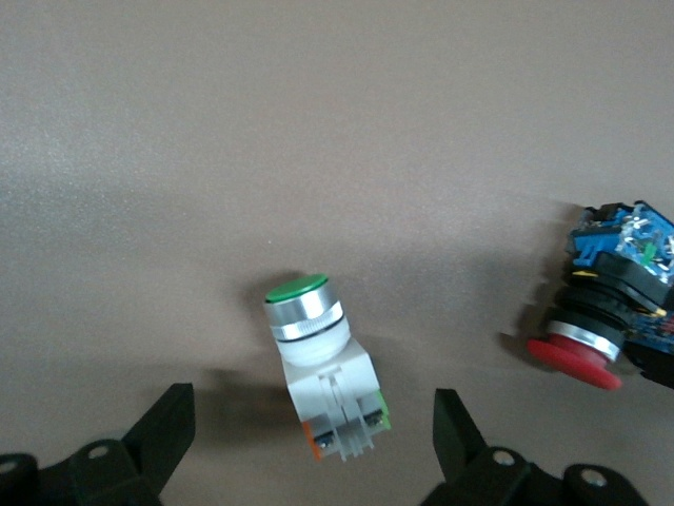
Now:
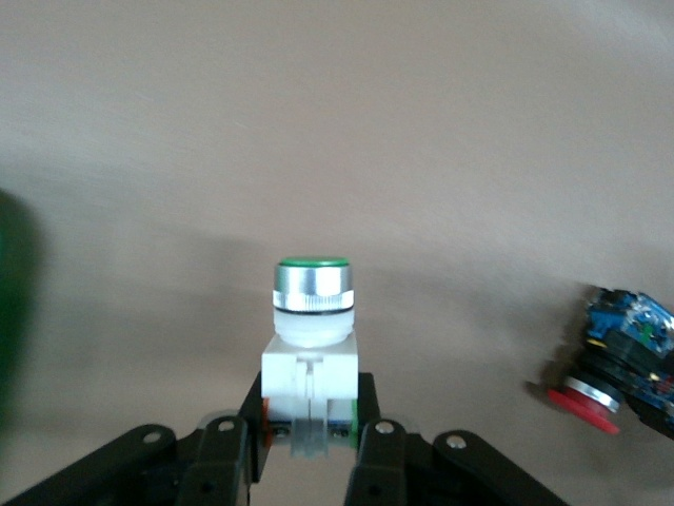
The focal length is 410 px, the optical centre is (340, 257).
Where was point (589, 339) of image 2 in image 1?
[575, 271]
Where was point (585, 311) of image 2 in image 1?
[567, 237]
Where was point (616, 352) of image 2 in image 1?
[611, 281]
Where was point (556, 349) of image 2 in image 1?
[535, 289]
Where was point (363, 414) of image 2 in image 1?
on the gripper
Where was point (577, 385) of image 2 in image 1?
[565, 329]
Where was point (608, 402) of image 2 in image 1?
[605, 347]
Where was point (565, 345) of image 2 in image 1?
[545, 283]
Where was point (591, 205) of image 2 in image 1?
[565, 100]
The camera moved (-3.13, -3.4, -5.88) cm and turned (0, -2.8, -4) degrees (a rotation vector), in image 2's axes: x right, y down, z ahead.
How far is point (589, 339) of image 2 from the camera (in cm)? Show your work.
In image 1: (575, 271)
Lens distortion: small
Corrected for the turn = (575, 271) rotated by (0, 2.8, 4) degrees = (601, 289)
Shift in y = 289 - 339 = -50 px
Pixels from centre = 289 - 257 = 32 px
Depth = (focal length * move down - pixels from centre * move ahead) / shift = (410 * (-3.4) - 32 * (-5.88)) / (-50) = (-1394 - (-188.16)) / (-50) = -1205.84 / (-50) = 24.1 cm
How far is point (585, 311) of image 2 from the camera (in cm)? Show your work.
In image 1: (567, 237)
Lens distortion: small
Corrected for the turn = (567, 237) rotated by (0, 2.8, 4) degrees = (595, 253)
Shift in y = 253 - 311 = -58 px
Pixels from centre = 253 - 257 = -4 px
Depth = (focal length * move down - pixels from centre * move ahead) / shift = (410 * (-3.4) - (-4) * (-5.88)) / (-58) = (-1394 - 23.52) / (-58) = -1417.52 / (-58) = 24.4 cm
